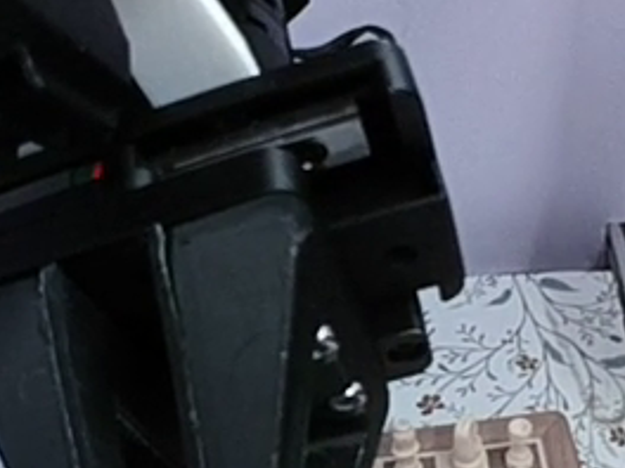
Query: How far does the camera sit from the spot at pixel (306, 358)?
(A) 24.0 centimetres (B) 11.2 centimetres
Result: B
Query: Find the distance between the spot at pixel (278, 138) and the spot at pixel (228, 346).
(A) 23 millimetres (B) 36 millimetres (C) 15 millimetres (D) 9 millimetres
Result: B
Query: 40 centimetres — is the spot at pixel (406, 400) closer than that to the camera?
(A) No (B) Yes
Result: A
